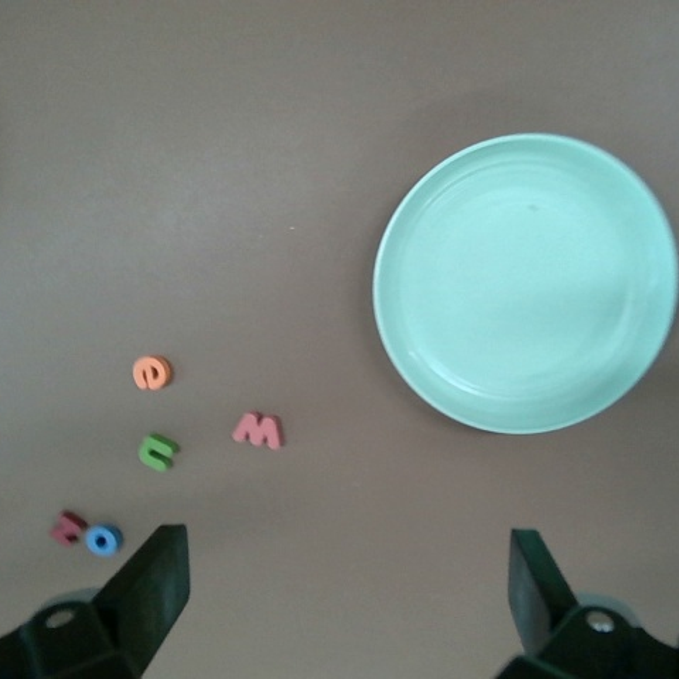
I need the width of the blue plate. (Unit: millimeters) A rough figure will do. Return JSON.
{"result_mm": 198}

